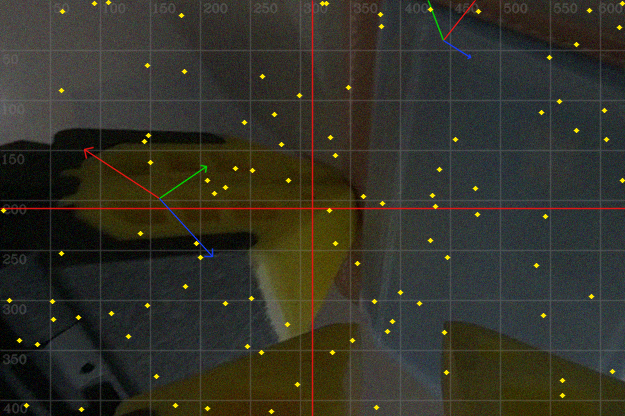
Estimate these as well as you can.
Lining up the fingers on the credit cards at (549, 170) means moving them 25mm to the right and 24mm up.
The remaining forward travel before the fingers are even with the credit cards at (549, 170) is 18mm.
